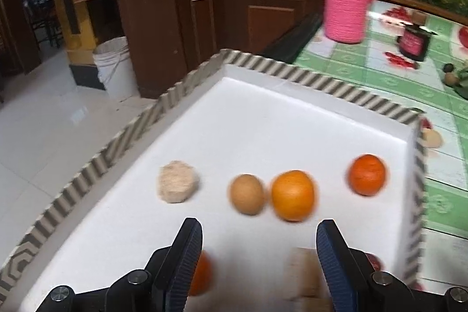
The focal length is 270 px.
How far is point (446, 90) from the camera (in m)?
0.35
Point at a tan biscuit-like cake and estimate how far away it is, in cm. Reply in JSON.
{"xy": [178, 181], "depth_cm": 18.6}
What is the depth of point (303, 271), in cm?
14.5
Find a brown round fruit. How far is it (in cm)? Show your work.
Location: (246, 193)
Endpoints: (247, 174), (247, 215)
Size in the image = 215 - 174 = 41 px
Physical size: about 2.8 cm
Distance from the camera = focal length * physical size / size in the image = 270 * 2.8 / 41 = 18.4 cm
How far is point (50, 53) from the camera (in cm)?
258.4
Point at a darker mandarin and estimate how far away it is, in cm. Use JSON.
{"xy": [367, 174], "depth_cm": 19.5}
